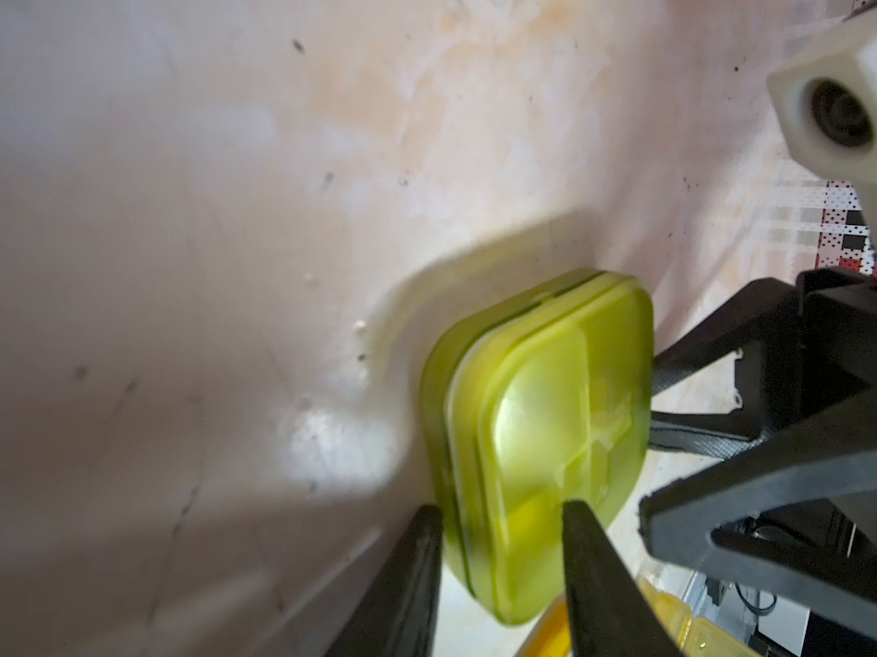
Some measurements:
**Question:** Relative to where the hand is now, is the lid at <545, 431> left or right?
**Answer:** right

